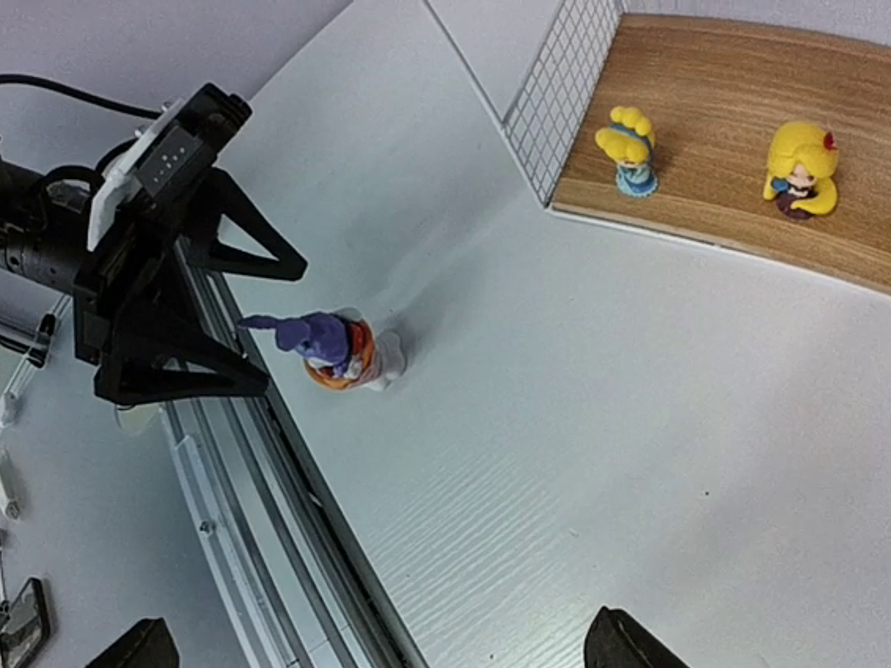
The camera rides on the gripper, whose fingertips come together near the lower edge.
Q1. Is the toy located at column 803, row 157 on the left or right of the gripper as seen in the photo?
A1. It's right for the toy located at column 803, row 157.

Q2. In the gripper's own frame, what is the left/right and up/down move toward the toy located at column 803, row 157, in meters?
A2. Move 0.193 m to the right and 0.098 m up.

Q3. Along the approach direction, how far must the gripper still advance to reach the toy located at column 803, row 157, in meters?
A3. Roughly 0.141 m ahead of the tips.

